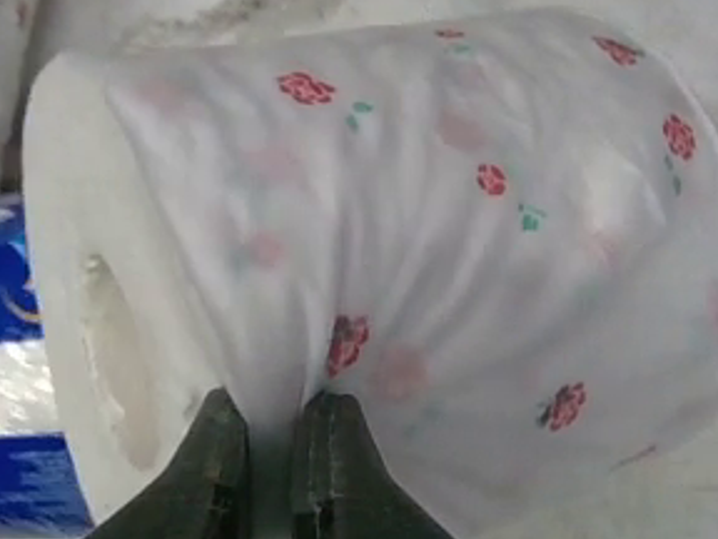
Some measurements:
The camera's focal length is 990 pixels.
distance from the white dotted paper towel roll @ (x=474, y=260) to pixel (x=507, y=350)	1.6 centimetres.
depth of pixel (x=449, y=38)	18.4 centimetres.
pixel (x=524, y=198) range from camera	16.4 centimetres.
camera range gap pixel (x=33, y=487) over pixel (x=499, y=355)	8.9 centimetres.
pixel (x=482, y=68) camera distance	17.6 centimetres.
